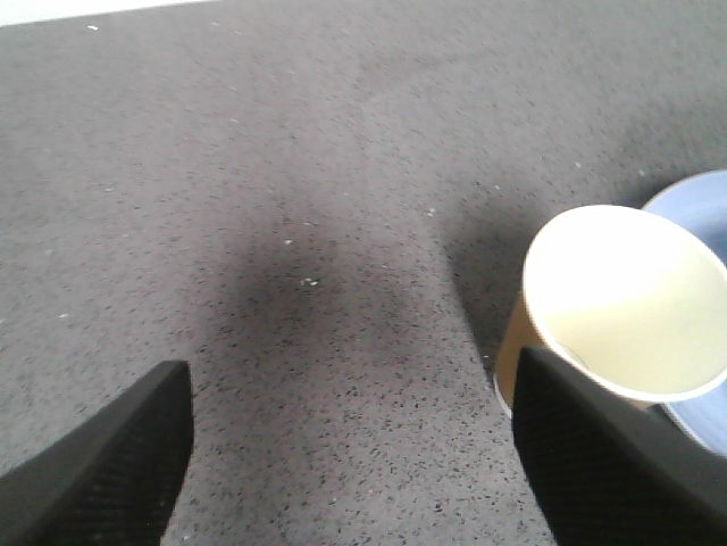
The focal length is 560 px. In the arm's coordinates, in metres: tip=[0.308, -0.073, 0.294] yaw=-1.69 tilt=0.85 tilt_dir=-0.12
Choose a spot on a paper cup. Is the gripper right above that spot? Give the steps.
Paper cup: at (625, 290)
Going straight down, the gripper lands at: (344, 482)
Error right in the image: about 0.134 m
Error up in the image: about 0.078 m
Image right, in the arm's axes = (cos(yaw), sin(yaw)) = (cos(-1.69), sin(-1.69)) = (-0.119, -0.993)
Image up, in the arm's axes = (-sin(yaw), cos(yaw)) = (0.993, -0.119)
Move = error right * image right + error up * image up = 0.134 * (-0.119, -0.993) + 0.078 * (0.993, -0.119) = (0.062, -0.142) m
Target = tip + move = (0.308, -0.073) + (0.062, -0.142) = (0.370, -0.215) m
Length of the move = sqrt(0.062^2 + (-0.142)^2) = 0.155 m
Lined up (within 0.02 m)? 0.155 >= 0.02, so no
